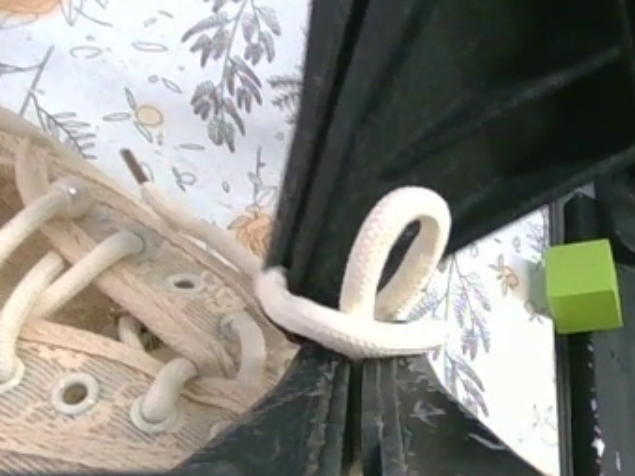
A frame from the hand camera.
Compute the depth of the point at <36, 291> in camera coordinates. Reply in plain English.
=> The point at <36, 291> sits 172 millimeters from the camera.
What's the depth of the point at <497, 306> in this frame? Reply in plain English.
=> Relative to the camera, the point at <497, 306> sits at a depth of 301 millimeters.
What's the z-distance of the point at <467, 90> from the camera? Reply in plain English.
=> The camera is separated from the point at <467, 90> by 142 millimeters.
